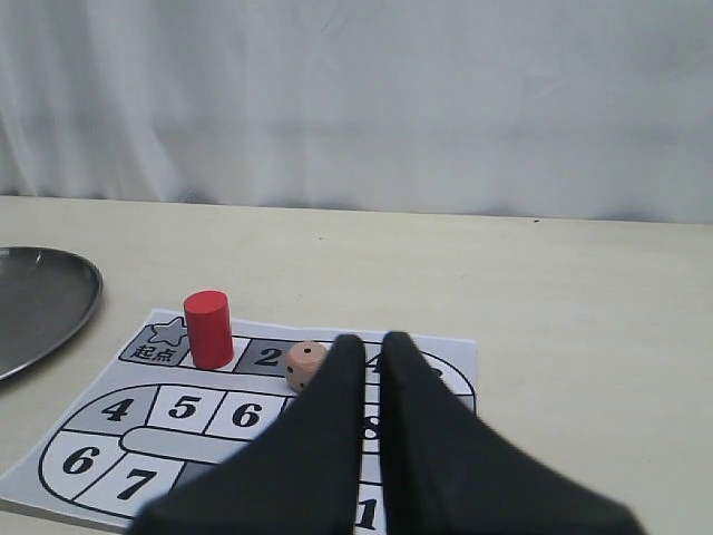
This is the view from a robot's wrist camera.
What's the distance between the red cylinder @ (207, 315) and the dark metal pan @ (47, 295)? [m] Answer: 0.218 m
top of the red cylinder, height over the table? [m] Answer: 0.053 m
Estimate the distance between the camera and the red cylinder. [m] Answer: 0.430 m
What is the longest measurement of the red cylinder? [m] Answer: 0.062 m
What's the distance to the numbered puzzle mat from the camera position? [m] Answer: 0.395 m
